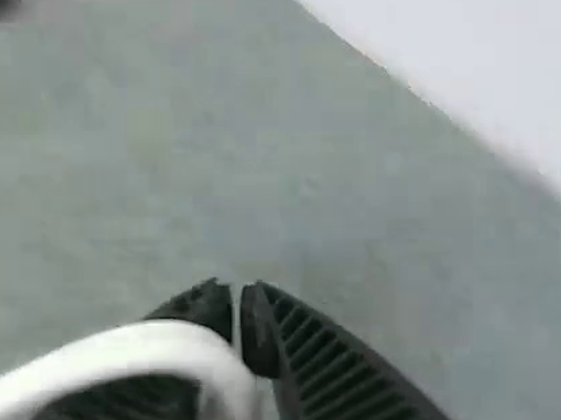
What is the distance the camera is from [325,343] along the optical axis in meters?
0.118

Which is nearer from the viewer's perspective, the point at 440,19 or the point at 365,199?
the point at 365,199

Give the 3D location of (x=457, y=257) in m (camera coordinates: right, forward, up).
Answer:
(0.102, 0.352, -0.027)

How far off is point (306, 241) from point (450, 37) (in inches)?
7.65

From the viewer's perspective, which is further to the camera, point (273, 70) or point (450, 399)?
point (273, 70)

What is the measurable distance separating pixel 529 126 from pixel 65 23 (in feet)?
1.090

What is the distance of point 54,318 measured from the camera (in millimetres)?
303

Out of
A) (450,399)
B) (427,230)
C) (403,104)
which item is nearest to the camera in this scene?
(450,399)

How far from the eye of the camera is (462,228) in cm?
36.5

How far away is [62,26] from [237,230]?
0.698 ft

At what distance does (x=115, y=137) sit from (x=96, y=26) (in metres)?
0.112

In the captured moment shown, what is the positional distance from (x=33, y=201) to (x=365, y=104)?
0.222m

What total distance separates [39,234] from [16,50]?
0.156 meters

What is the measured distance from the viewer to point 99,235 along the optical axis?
1.096 feet

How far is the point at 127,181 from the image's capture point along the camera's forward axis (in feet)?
1.178

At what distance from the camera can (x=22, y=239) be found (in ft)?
1.076

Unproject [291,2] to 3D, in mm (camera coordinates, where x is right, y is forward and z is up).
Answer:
(9, 486, 165)

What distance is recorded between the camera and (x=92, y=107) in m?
0.392

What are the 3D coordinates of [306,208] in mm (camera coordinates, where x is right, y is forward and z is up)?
(15, 361, 1)

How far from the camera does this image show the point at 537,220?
0.376 meters

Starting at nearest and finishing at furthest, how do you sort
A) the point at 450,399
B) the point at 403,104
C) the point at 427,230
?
the point at 450,399 < the point at 427,230 < the point at 403,104

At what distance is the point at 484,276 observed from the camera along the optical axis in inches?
13.65

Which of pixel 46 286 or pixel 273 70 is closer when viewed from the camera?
pixel 46 286
